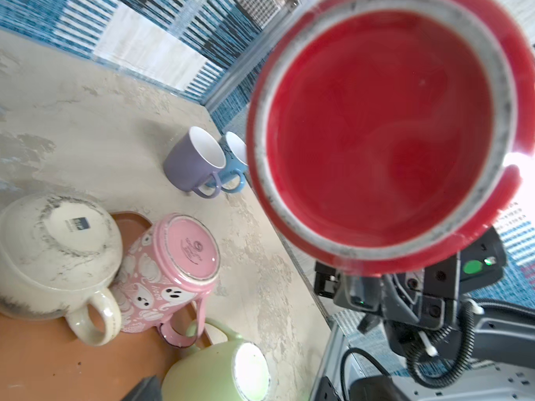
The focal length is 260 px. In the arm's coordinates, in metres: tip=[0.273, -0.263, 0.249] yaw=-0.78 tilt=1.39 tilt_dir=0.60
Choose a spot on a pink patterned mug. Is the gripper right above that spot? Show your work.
Pink patterned mug: at (168, 273)
Where the gripper would land: below the image
Offset right in the image ≈ 0.010 m
Offset up in the image ≈ 0.111 m
Image right, in the arm's axes = (cos(yaw), sin(yaw)) = (cos(-0.78), sin(-0.78)) = (0.711, -0.703)
Image up, in the arm's axes = (-sin(yaw), cos(yaw)) = (0.703, 0.711)
Move = offset right × image right + offset up × image up = 0.010 × (0.711, -0.703) + 0.111 × (0.703, 0.711) = (0.085, 0.072) m
Goal = tip + move = (0.273, -0.263) + (0.085, 0.072) = (0.358, -0.191) m
Distance to move = √(0.085² + 0.072²) = 0.111 m
Lined up (within 0.02 m)? 0.111 ≥ 0.02, so no
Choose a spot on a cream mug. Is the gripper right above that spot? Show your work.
Cream mug: at (51, 244)
Where the gripper would land: below the image
Offset right in the image ≈ -0.077 m
Offset up in the image ≈ 0.100 m
Image right, in the arm's axes = (cos(yaw), sin(yaw)) = (cos(-0.78), sin(-0.78)) = (0.711, -0.703)
Image up, in the arm's axes = (-sin(yaw), cos(yaw)) = (0.703, 0.711)
Move = offset right × image right + offset up × image up = -0.077 × (0.711, -0.703) + 0.100 × (0.703, 0.711) = (0.016, 0.125) m
Goal = tip + move = (0.273, -0.263) + (0.016, 0.125) = (0.289, -0.138) m
Distance to move = √(0.016² + 0.125²) = 0.126 m
Lined up (within 0.02 m)? 0.126 ≥ 0.02, so no
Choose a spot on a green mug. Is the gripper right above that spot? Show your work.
Green mug: at (215, 385)
Where the gripper would land: below the image
Offset right in the image ≈ 0.102 m
Offset up in the image ≈ 0.053 m
Image right, in the arm's axes = (cos(yaw), sin(yaw)) = (cos(-0.78), sin(-0.78)) = (0.711, -0.703)
Image up, in the arm's axes = (-sin(yaw), cos(yaw)) = (0.703, 0.711)
Move = offset right × image right + offset up × image up = 0.102 × (0.711, -0.703) + 0.053 × (0.703, 0.711) = (0.110, -0.034) m
Goal = tip + move = (0.273, -0.263) + (0.110, -0.034) = (0.383, -0.297) m
Distance to move = √(0.110² + (-0.034)²) = 0.115 m
Lined up (within 0.02 m)? 0.115 ≥ 0.02, so no
